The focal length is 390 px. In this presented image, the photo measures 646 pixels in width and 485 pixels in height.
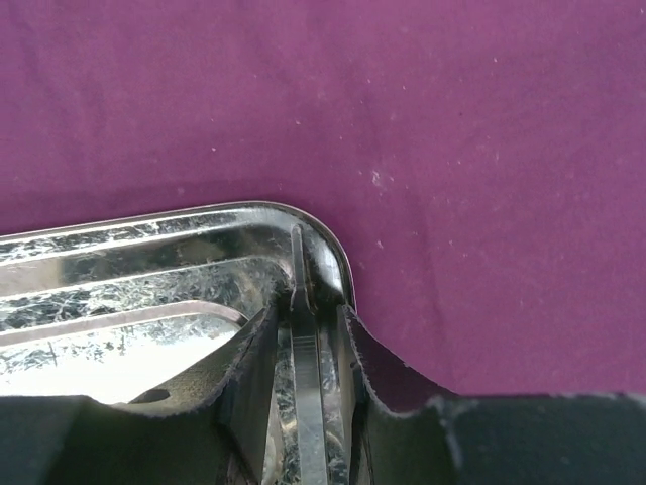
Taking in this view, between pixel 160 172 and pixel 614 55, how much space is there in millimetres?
160

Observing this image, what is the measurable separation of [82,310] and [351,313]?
9.9 centimetres

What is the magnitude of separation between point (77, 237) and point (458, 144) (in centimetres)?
13.9

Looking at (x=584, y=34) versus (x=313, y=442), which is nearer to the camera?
(x=584, y=34)

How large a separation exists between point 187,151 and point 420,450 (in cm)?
12.5

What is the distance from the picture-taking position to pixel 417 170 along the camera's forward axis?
0.453 ft

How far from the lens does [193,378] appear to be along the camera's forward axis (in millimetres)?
83

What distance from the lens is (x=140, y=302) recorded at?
0.472 feet

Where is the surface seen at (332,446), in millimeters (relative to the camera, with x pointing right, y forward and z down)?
(1, 153, 78)

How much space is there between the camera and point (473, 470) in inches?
1.17

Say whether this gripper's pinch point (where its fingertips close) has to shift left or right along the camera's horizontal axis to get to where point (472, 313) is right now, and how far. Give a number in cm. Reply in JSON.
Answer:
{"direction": "right", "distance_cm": 6.3}

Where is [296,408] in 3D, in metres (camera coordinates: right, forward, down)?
(-0.013, 0.150, 0.062)

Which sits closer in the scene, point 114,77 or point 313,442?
point 114,77

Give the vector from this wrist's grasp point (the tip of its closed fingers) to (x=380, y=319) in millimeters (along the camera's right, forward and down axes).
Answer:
(27, 1, 4)

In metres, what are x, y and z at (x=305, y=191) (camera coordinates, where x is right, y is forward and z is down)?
(-0.009, 0.140, -0.019)

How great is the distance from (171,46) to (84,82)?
0.106ft

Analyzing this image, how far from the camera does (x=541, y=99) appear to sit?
0.439 ft

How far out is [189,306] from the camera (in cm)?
14.5

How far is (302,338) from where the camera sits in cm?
14.6

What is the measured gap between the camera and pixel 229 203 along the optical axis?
14.0cm

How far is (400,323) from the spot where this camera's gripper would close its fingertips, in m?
0.04

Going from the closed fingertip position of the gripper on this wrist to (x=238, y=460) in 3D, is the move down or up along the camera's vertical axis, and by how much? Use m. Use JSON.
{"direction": "down", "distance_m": 0.019}

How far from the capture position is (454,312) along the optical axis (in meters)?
0.15

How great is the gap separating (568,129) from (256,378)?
0.430ft
